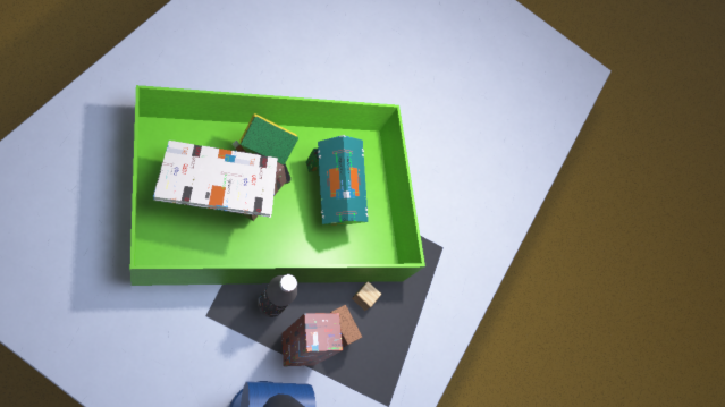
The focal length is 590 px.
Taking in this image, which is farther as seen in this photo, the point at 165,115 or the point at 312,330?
the point at 165,115

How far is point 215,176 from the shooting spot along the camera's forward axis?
3.900 feet

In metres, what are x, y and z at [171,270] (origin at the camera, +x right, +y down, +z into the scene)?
(-0.362, 0.127, 1.095)

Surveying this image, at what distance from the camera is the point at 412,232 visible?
4.323 ft

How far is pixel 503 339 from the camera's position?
219.1cm

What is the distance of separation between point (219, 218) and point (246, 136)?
191 millimetres

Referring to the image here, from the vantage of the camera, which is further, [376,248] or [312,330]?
[376,248]

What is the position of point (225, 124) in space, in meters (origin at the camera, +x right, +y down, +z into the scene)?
(-0.324, -0.187, 1.372)

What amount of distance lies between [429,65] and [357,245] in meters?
0.597

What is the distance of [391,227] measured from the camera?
1.415 meters

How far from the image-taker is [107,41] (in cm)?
211.6

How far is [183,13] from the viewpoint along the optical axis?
1456 mm

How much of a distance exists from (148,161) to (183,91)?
0.579 feet

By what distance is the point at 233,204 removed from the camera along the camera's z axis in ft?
3.788

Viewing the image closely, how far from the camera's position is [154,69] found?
1.368m

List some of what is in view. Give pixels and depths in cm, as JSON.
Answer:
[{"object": "box", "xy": [343, 180], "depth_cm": 125.8}, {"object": "cube", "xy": [367, 296], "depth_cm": 128.4}, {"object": "book", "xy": [217, 179], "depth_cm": 118.5}, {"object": "sponge", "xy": [268, 138], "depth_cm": 126.2}]

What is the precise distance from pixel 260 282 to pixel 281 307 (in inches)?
4.44
